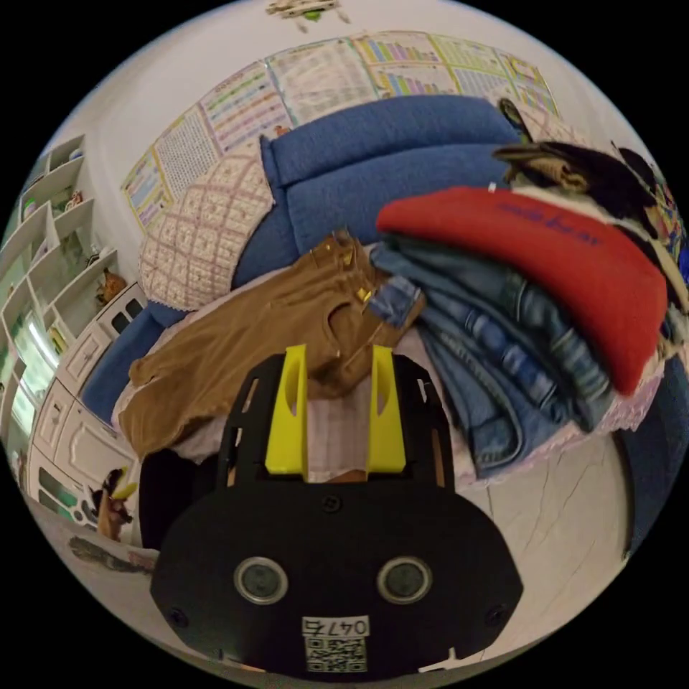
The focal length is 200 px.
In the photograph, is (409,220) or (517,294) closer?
(517,294)

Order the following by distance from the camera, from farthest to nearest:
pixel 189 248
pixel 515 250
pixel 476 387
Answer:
pixel 189 248 → pixel 476 387 → pixel 515 250

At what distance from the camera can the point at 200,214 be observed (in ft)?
3.41

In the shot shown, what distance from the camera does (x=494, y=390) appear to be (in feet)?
0.98

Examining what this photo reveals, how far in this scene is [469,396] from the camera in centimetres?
34.2

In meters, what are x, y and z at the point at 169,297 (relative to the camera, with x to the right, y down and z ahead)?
(-1.620, -0.480, 1.373)

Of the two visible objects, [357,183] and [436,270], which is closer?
[436,270]

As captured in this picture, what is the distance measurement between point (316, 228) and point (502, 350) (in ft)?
3.78

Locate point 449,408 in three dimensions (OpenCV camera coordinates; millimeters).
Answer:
(227, 129, 401)

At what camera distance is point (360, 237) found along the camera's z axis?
3.506 ft

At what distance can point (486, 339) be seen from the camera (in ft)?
1.01

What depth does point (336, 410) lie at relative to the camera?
1.573ft

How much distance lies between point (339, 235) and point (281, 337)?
72.0 centimetres

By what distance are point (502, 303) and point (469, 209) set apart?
18.9 centimetres

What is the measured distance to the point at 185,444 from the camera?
1.813ft

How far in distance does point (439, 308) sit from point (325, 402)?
0.36m

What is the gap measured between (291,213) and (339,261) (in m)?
0.53

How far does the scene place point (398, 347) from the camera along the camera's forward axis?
1.815 ft

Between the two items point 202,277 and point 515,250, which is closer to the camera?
point 515,250

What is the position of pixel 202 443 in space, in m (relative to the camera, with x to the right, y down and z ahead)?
(-0.485, 0.310, 0.530)

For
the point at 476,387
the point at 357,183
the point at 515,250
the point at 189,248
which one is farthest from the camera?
the point at 189,248

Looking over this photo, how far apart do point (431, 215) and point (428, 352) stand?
0.32 metres

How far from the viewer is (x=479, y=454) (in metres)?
0.26
